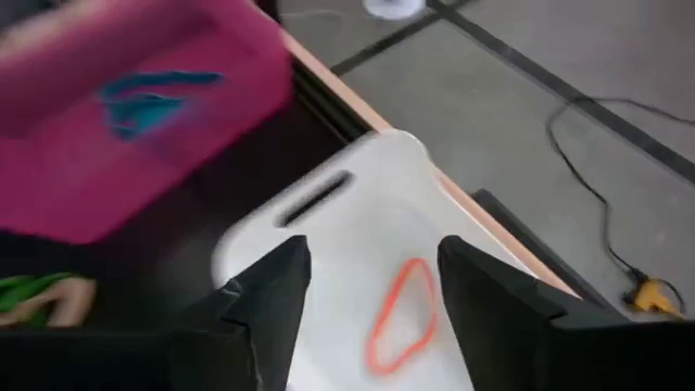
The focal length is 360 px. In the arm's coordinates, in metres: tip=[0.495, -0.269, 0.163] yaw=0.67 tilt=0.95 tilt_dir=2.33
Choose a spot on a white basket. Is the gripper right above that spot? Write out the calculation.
White basket: pixel (327, 232)
Going straight down, the gripper lands at: (388, 342)
Offset right in the image: about -0.037 m
Offset up in the image: about 0.066 m
Image right, in the arm's axes = (cos(yaw), sin(yaw)) = (cos(0.67), sin(0.67)) = (0.784, 0.621)
Image up, in the arm's axes = (-sin(yaw), cos(yaw)) = (-0.621, 0.784)
Move = offset right * image right + offset up * image up = -0.037 * (0.784, 0.621) + 0.066 * (-0.621, 0.784) = (-0.070, 0.029) m
New position = tip + move = (0.495, -0.269) + (-0.070, 0.029) = (0.425, -0.240) m
Distance to move = sqrt((-0.070)^2 + 0.029^2) = 0.076 m
Lined up (within 0.02 m)? 0.076 >= 0.02, so no
